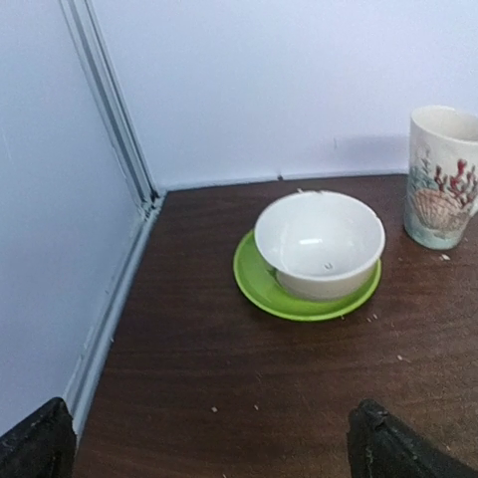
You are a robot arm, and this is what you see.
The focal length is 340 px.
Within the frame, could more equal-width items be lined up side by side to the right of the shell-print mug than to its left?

no

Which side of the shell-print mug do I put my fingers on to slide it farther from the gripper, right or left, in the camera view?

left

